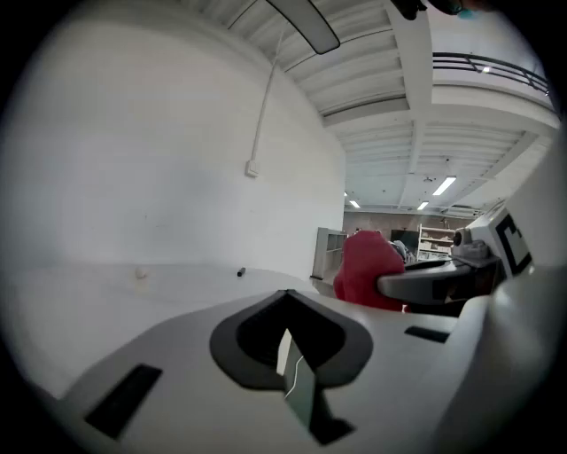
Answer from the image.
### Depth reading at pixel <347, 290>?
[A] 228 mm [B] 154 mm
[B]

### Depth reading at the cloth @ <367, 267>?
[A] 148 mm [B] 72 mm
[A]

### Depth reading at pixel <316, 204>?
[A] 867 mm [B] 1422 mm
[B]

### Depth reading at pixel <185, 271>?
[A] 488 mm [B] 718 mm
[A]

